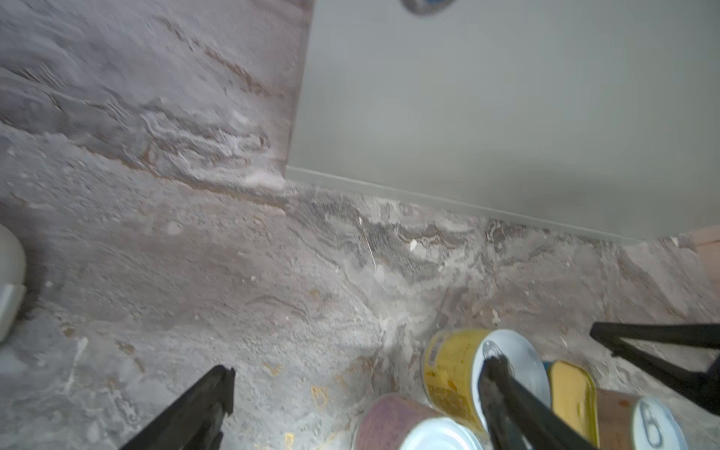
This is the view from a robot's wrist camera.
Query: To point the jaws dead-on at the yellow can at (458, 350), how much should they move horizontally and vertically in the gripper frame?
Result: Right 3.4in, down 3.2in.
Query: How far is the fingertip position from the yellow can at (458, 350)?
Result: Approximately 5.6in.
